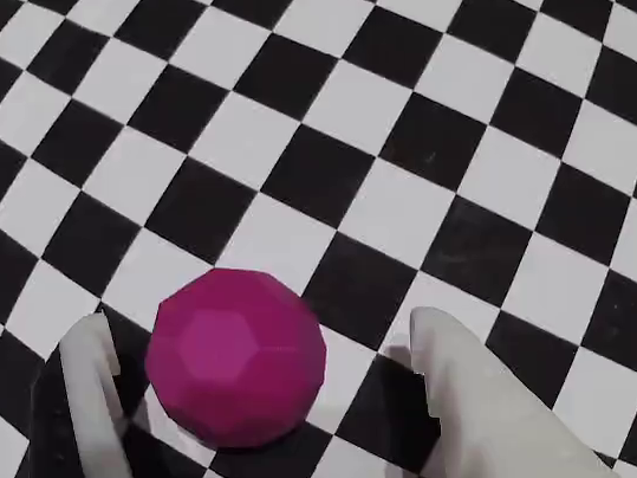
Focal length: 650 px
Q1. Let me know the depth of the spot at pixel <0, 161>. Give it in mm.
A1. 152 millimeters

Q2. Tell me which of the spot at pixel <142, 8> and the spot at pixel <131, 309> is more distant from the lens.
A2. the spot at pixel <142, 8>

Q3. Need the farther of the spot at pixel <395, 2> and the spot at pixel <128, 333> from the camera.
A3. the spot at pixel <395, 2>

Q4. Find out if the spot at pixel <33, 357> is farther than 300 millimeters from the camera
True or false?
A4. false

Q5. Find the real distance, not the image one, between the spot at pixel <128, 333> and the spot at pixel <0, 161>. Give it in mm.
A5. 61 millimeters

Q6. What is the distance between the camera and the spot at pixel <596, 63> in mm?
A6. 155 millimeters

